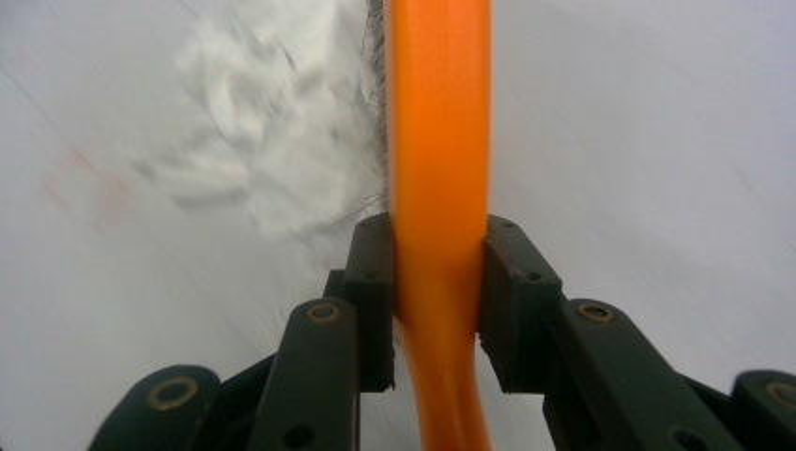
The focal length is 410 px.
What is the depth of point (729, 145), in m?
0.155
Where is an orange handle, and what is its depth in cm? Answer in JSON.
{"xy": [438, 29], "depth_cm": 8.5}
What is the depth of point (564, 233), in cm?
15.7
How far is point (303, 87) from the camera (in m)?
0.189
